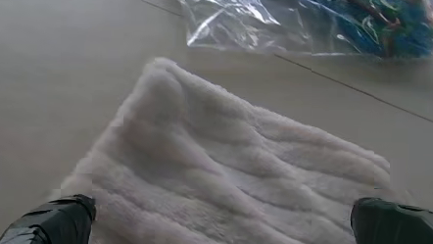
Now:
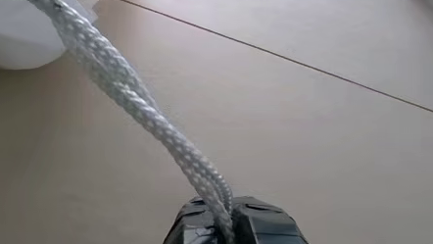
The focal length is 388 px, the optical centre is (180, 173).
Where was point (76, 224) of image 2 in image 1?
out of view
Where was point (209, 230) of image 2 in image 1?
on the gripper
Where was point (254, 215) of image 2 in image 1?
on the gripper
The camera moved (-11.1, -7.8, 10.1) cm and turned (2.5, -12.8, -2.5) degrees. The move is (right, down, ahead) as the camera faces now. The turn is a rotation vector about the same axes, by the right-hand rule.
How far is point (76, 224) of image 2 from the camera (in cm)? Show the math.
Same point in image 1: out of view, so can't triangulate
Estimated depth ≈ 12.7 cm
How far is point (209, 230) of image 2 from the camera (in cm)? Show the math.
Same point in image 1: it moves with the camera, so can't triangulate
Estimated depth ≈ 7.3 cm
